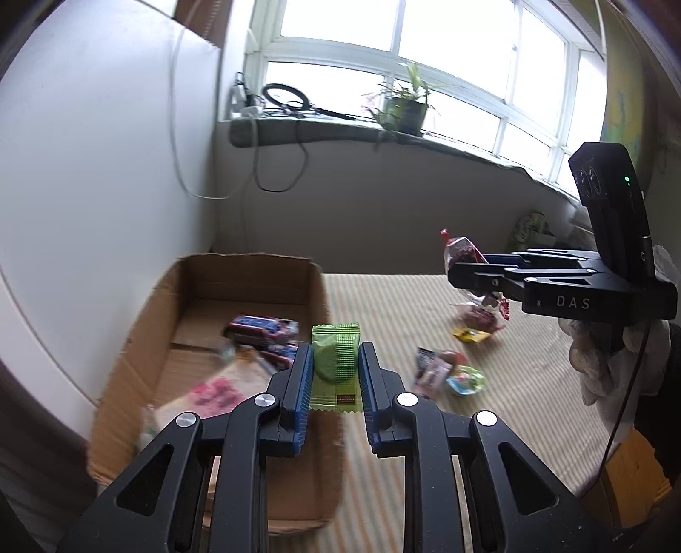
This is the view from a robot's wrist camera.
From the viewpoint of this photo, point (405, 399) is 3.1 in away.
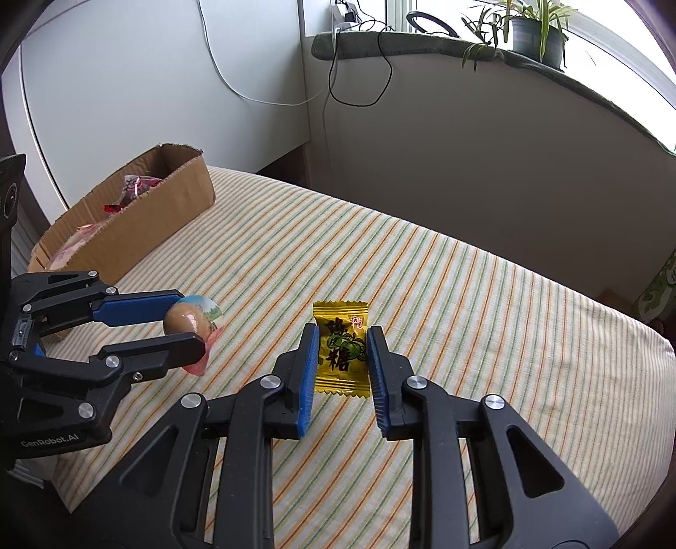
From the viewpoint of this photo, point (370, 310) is 6.8 in away.
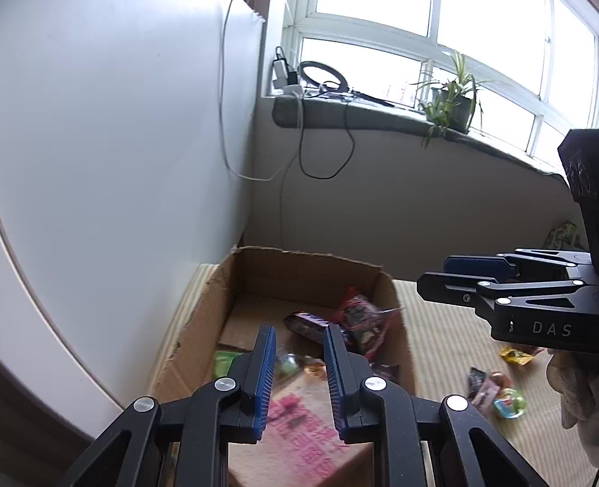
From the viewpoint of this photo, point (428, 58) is 41.2 in away.
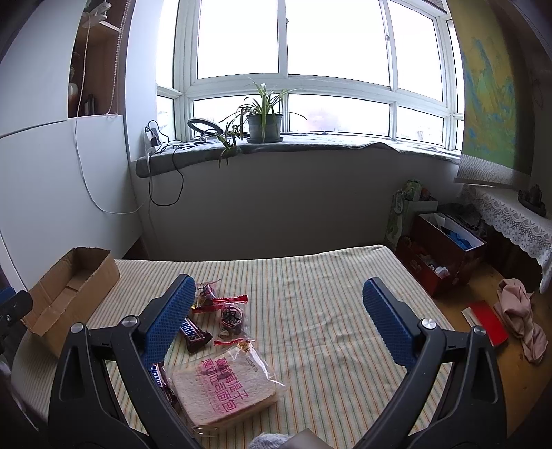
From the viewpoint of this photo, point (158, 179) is 28.6 in away.
